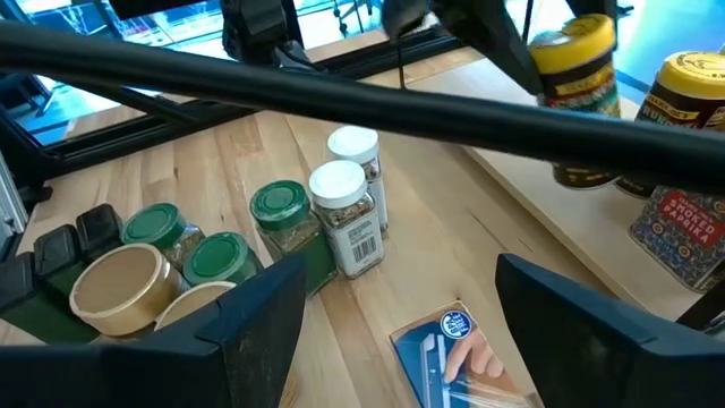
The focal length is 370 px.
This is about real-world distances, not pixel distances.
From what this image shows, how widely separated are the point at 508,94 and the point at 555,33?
239mm

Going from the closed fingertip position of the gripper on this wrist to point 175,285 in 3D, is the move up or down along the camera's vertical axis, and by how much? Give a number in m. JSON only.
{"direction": "down", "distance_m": 0.036}

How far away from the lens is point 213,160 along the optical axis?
51.4cm

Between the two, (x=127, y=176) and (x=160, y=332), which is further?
(x=127, y=176)

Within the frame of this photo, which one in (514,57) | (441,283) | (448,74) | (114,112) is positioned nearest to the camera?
(514,57)

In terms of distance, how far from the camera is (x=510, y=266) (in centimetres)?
9.7

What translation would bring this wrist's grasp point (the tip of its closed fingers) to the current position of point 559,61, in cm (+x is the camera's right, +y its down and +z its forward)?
(10.0, -10.3, 10.2)

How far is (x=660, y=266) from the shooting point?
265 mm

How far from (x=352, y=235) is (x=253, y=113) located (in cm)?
37.7

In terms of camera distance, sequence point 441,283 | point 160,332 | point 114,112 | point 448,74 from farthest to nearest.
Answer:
point 114,112 > point 448,74 > point 441,283 > point 160,332

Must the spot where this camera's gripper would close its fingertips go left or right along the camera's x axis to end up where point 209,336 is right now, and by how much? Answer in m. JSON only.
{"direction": "left", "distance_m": 0.037}

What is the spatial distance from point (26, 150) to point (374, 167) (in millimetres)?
512

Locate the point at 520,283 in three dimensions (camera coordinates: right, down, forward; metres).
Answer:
(0.038, 0.019, 0.091)

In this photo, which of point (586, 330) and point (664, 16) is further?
point (664, 16)

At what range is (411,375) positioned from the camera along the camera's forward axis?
0.22m

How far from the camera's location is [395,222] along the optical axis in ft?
1.27

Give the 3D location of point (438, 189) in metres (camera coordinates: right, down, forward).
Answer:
(0.078, -0.019, 0.414)

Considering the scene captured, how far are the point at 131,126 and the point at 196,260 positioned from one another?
45.0 centimetres

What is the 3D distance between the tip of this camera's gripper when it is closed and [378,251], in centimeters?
23.4

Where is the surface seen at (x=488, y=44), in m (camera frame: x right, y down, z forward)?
(0.074, -0.100, 0.226)

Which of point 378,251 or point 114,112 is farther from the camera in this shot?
point 114,112

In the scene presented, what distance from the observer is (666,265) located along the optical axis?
0.860 feet

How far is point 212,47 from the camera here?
9.521 ft

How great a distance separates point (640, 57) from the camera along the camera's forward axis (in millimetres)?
2046

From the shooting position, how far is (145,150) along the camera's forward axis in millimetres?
558

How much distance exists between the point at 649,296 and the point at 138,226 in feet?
1.23

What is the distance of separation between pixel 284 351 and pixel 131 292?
22.0cm
